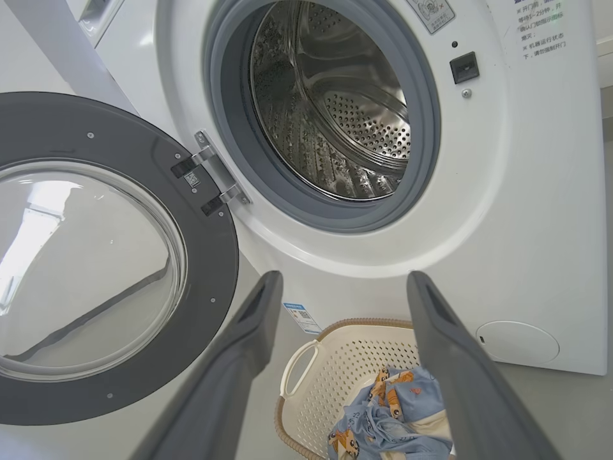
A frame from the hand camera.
What distance separates the surface at (209,67) from the camera? No need to be exact. Answer: 37 cm or so.
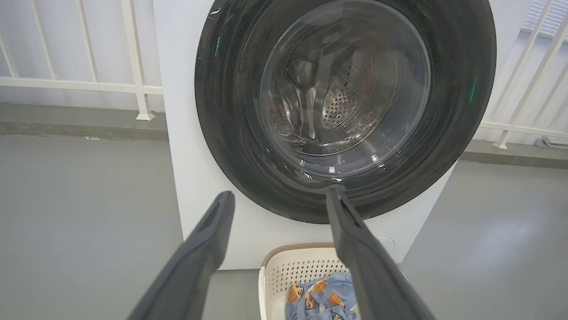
What distance separates the low kerb at pixel (65,123) from the camera? No need to be exact. Answer: 88 cm or so.
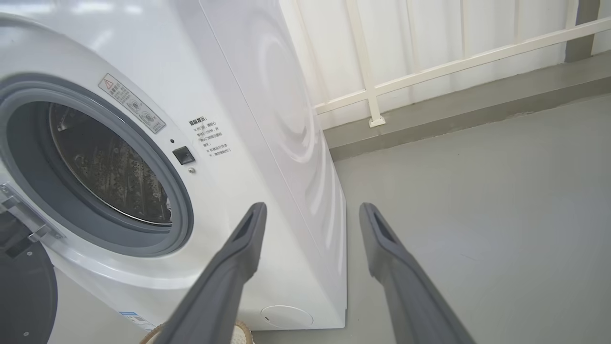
What distance separates the surface at (309,321) from the camera? No need to be exact. Answer: 43 cm or so.
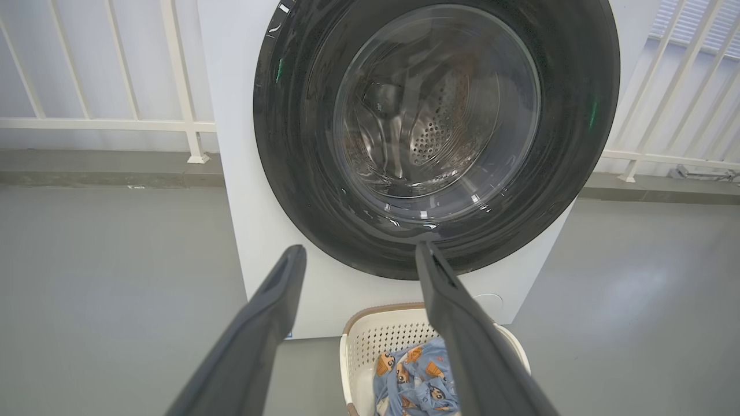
What distance separates the white railing at pixel (115,123) from the camera? No need to be exact. Answer: 87 cm or so.
